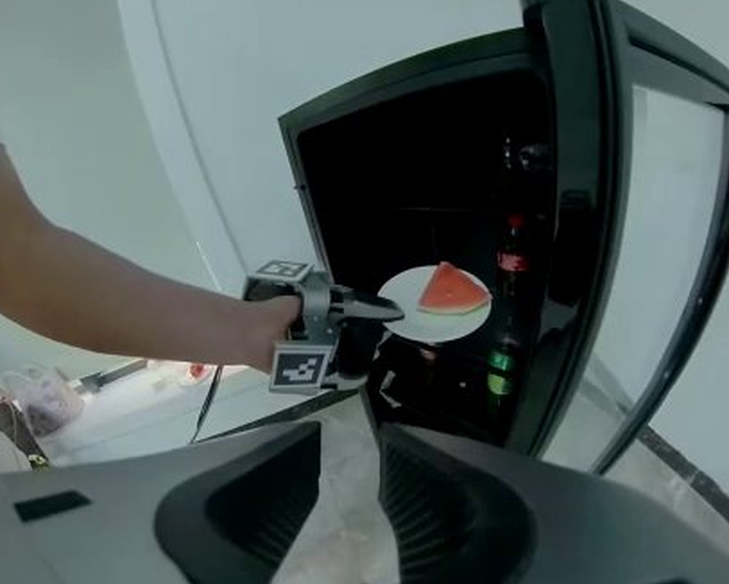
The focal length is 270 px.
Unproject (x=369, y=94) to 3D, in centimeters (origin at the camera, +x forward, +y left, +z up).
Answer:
(26.3, -0.7, 22.1)

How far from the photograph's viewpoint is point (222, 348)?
230 millimetres

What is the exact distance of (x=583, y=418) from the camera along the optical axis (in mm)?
809

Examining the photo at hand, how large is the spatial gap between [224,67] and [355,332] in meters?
0.78

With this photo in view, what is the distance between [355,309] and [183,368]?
1.06m

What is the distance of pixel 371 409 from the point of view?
643mm

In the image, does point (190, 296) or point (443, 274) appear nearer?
point (190, 296)

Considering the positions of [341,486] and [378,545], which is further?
[341,486]

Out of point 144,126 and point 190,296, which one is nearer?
point 190,296

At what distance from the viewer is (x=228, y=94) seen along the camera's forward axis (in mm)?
587

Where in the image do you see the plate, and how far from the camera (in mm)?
(414, 317), 362 mm

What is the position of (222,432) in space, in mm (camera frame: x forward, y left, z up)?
(1011, 611, -610)

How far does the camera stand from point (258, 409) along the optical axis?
103.3cm

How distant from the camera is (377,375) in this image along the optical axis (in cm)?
61.2

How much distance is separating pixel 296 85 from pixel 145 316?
75.2cm

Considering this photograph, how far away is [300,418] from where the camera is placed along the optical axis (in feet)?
3.73

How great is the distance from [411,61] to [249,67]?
63.8cm

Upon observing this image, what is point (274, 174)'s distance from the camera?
0.72 metres
